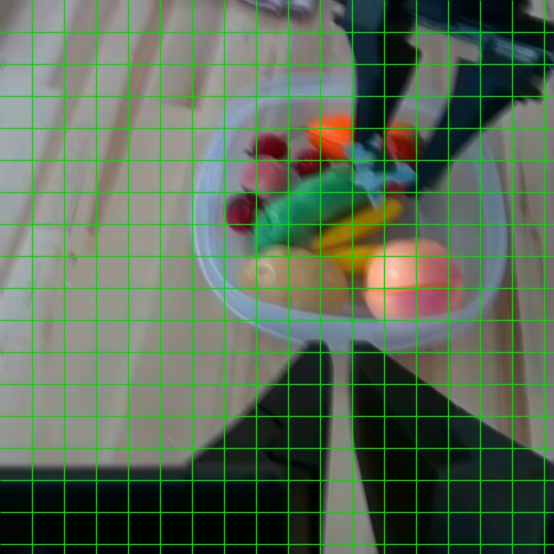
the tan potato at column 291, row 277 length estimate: 6.1 centimetres
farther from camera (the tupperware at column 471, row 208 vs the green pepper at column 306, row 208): The tupperware
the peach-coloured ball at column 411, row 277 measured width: 5.3 centimetres
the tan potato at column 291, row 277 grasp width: 3.3 centimetres
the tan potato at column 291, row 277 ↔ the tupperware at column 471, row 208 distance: 14.8 centimetres
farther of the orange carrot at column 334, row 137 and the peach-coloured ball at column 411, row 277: The orange carrot
